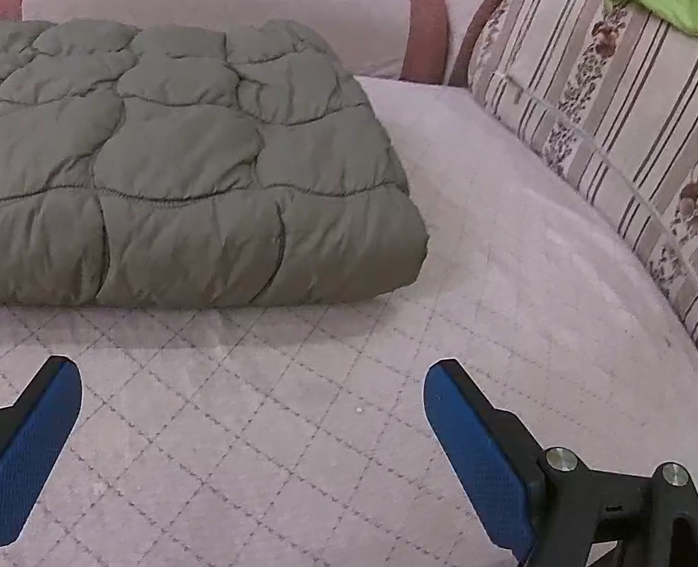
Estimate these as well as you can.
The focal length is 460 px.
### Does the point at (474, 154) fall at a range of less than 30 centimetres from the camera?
no

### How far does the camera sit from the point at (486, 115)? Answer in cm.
70.5 centimetres

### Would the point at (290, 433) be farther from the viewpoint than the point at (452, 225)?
no

